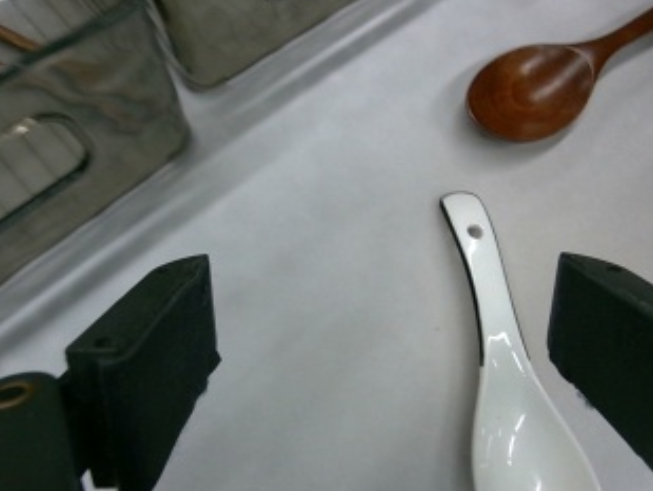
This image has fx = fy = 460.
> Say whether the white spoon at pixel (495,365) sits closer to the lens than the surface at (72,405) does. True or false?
False
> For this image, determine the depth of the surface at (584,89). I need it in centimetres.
It's 18.8 cm away.
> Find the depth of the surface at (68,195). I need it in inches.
Roughly 5.9 in from the viewpoint.
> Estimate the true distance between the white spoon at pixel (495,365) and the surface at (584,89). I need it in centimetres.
12.1 cm or so.
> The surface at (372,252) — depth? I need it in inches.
Its depth is about 7.0 in.
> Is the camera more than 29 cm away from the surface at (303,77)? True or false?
False
